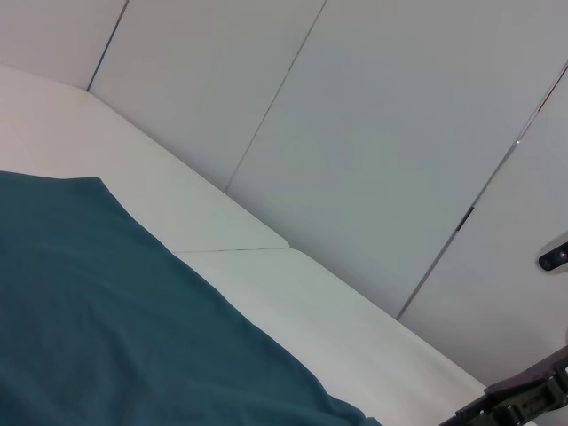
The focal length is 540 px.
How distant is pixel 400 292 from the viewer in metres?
0.842

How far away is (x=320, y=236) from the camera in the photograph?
906mm

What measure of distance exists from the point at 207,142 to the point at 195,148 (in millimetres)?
28

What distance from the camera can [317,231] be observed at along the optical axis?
2.981 ft

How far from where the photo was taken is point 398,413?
54.4cm

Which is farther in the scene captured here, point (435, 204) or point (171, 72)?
point (171, 72)

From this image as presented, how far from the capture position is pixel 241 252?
73.9 cm

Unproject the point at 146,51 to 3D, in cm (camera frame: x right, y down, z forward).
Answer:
(-26.0, -32.9, 107.8)

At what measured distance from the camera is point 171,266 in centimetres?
57.1

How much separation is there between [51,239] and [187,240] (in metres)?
0.202

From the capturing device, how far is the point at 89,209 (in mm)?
598

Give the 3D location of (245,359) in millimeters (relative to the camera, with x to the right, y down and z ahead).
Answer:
(-29, 126, 476)

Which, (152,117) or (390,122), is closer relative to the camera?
(390,122)

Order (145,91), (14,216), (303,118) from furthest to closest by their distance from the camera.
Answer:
1. (145,91)
2. (303,118)
3. (14,216)

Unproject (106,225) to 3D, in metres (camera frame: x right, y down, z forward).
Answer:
(-0.185, 0.010, 0.582)

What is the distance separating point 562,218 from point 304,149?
0.403 m

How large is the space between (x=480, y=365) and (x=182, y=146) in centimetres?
64.4

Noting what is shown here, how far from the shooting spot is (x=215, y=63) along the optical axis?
101.0cm

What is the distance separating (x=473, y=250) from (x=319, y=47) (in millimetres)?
416

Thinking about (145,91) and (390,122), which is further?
(145,91)

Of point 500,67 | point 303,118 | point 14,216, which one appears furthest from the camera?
point 303,118

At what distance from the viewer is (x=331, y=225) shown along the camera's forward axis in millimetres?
897

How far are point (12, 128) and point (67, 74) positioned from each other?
407mm
